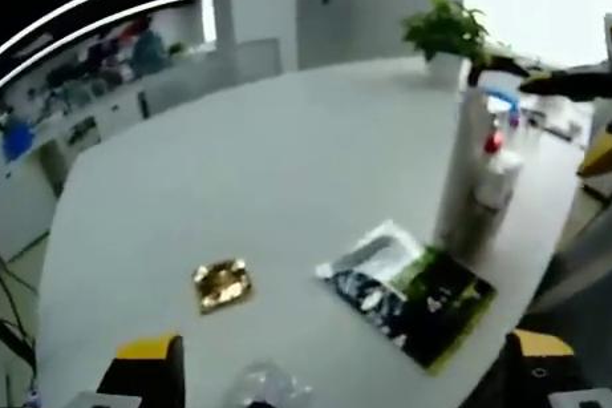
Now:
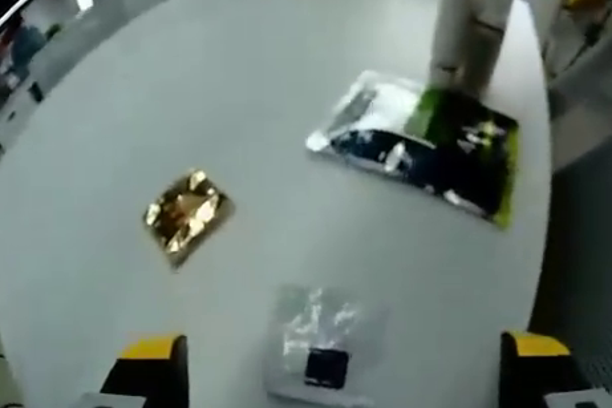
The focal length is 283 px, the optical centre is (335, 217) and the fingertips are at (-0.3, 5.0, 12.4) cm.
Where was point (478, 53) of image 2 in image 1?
[472, 228]
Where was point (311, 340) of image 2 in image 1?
[259, 394]
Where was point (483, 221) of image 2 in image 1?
[419, 366]
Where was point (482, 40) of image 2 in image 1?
[477, 217]
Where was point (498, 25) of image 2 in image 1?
[492, 206]
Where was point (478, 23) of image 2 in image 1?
[475, 201]
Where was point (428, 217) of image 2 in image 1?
[376, 351]
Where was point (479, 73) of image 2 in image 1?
[472, 245]
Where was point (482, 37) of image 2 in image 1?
[477, 214]
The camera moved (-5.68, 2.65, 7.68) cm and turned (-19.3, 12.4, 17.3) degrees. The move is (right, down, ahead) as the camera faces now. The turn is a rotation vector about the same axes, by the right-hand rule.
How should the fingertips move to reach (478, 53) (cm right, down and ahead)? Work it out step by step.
Match in image 1: (472, 228)
Lens distortion: too large to triangulate
Depth: about 18.6 cm
Right of the camera: about 12.0 cm
Down from the camera: about -13.7 cm
Offset = (right, down, depth) - fingertips = (12.0, -13.7, 18.6) - (-0.3, 5.0, 12.4) = (12.3, -18.7, 6.2) cm
Would the fingertips close on that exact spot? no
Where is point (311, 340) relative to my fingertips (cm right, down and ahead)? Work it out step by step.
Match in image 1: (259, 394)
Lens distortion: large, but it mostly cancels out here
Corrected for the turn = (259, 394) rotated by (19.3, -12.4, -17.3) degrees = (245, 309)
Disparity in x = 245 - 311 = -66 px
Pixels from centre = 245 - 335 = -90 px
Depth = (focal length * move right - pixels from centre * move ahead) / disparity = (283 * (-5.68) - (-90) * 7.68) / (-66) = (-1607.44 - (-691.2)) / (-66) = -916.24 / (-66) = 13.9 cm
Right of the camera: about -1.3 cm
Down from the camera: about 6.5 cm
Offset = (right, down, depth) - fingertips = (-1.3, 6.5, 13.9) - (-0.3, 5.0, 12.4) = (-1.0, 1.5, 1.5) cm
Would the fingertips close on that exact spot? maybe
